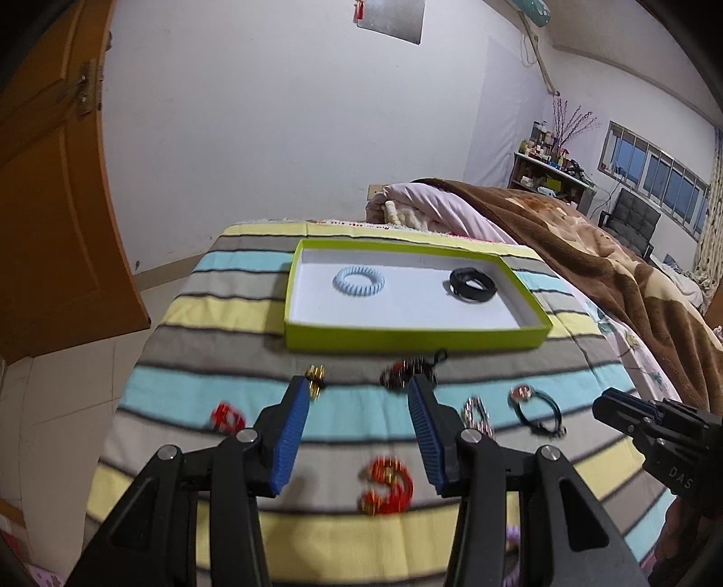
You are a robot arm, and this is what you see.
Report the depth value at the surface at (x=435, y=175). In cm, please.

157.7

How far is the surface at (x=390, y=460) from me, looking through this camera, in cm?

16.4

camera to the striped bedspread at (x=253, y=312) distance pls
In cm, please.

26.4

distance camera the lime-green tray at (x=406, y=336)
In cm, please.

22.8

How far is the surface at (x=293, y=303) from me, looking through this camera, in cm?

26.4

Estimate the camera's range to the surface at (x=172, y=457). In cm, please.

6.0

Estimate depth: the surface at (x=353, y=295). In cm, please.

29.9

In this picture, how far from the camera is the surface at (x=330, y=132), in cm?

109.7

